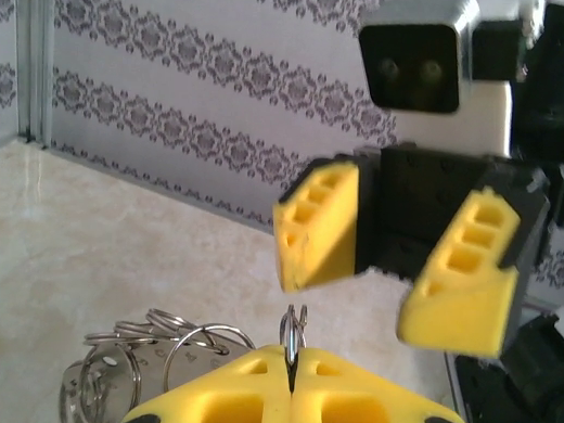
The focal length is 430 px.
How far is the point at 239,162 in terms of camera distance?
2.383ft

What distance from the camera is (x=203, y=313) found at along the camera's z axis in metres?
0.499

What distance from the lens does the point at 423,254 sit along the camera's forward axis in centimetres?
20.6

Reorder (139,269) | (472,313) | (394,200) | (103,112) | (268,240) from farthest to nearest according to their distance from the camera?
(103,112) → (268,240) → (139,269) → (394,200) → (472,313)

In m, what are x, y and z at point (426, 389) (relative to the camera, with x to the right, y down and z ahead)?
(0.173, 0.213, 0.503)

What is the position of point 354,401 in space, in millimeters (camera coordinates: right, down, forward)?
(12, 32, 71)

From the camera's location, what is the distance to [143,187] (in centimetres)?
67.9

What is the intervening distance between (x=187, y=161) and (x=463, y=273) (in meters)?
0.654

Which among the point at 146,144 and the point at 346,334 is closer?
the point at 346,334

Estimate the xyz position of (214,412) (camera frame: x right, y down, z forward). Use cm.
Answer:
(-1.1, 3.4, 7.2)

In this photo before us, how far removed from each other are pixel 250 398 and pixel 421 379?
0.508m

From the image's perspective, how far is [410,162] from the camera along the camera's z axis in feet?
0.650

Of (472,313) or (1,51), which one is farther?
(1,51)

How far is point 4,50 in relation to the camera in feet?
2.109

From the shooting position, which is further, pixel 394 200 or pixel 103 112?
pixel 103 112

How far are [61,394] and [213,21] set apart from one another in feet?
1.696

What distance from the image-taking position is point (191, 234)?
2.017 feet

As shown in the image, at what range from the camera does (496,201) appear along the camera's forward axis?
156 mm

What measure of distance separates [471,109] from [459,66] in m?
0.026

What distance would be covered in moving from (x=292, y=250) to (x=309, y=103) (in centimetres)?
52.6

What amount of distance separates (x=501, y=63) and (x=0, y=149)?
71.0 cm

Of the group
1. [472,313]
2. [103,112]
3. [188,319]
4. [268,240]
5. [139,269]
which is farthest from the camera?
[103,112]

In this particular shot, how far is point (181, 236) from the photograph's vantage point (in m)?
0.604
